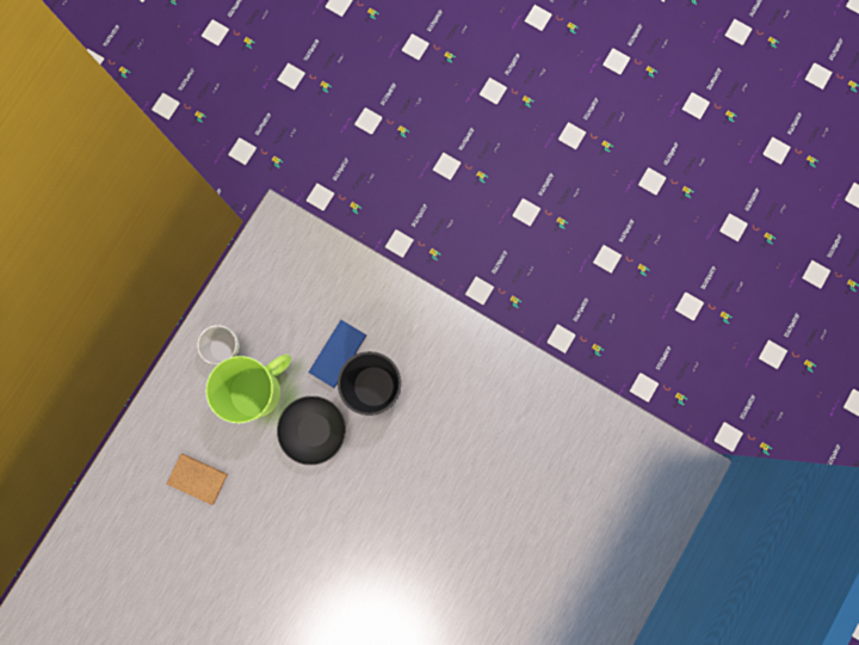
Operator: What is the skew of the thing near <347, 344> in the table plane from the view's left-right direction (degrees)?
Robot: 59 deg
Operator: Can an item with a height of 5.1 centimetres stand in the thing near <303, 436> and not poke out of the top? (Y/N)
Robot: N
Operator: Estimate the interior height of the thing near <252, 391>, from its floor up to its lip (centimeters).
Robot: 9.6 centimetres
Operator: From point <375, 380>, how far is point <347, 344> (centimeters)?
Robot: 6.7 centimetres
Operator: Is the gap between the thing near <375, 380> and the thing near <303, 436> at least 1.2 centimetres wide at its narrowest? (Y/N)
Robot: Y
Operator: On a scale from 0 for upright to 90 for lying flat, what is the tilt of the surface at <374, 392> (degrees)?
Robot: 90 deg
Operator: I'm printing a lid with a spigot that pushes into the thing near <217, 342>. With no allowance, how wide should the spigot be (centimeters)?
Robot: 5.3 centimetres
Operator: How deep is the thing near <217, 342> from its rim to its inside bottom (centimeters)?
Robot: 3.9 centimetres
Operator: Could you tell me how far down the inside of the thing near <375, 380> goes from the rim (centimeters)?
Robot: 8.7 centimetres
